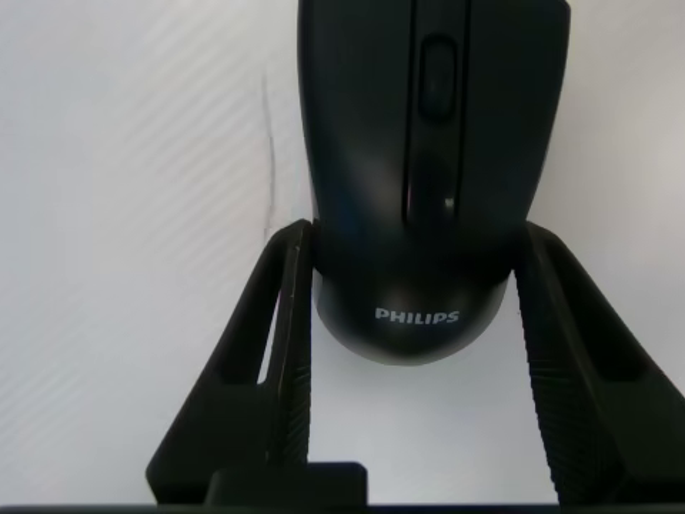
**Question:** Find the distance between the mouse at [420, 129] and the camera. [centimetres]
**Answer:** 9.4 centimetres.

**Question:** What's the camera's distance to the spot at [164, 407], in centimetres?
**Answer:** 20.1 centimetres.

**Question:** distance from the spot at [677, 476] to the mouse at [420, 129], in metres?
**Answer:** 0.073 metres.

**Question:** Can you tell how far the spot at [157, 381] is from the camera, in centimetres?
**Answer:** 19.6 centimetres.

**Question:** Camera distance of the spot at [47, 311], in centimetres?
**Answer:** 18.5 centimetres.

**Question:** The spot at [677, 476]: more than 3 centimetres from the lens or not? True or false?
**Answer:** True.

